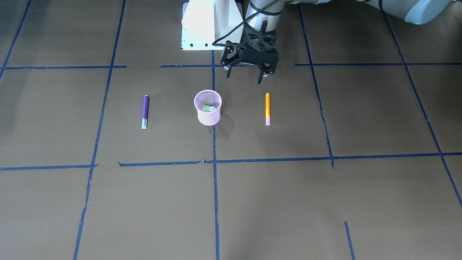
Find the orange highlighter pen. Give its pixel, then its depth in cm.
(267, 96), 93.5 cm
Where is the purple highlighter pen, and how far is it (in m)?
(145, 109), 0.892 m
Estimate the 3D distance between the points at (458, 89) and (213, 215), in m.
1.092
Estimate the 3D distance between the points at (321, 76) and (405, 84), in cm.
33.7
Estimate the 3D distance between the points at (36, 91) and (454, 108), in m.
1.582
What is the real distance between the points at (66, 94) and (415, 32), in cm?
148.3
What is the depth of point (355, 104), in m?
0.952
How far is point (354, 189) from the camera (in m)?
0.815
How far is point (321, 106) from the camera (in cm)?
94.0
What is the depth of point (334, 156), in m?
0.859
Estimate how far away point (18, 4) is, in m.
1.069
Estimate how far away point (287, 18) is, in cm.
112.0
